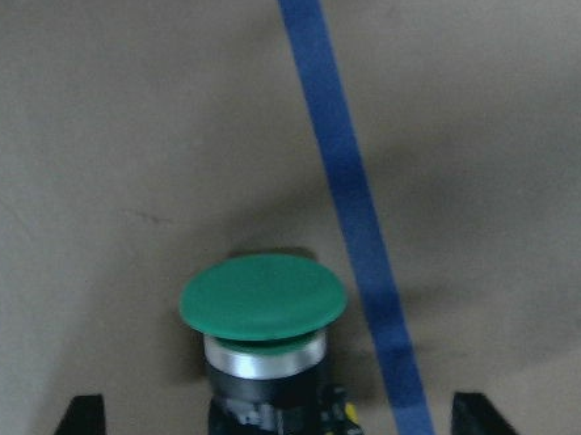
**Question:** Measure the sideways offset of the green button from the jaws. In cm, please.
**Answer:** left: 0.6 cm

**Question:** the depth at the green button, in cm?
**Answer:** roughly 13.9 cm

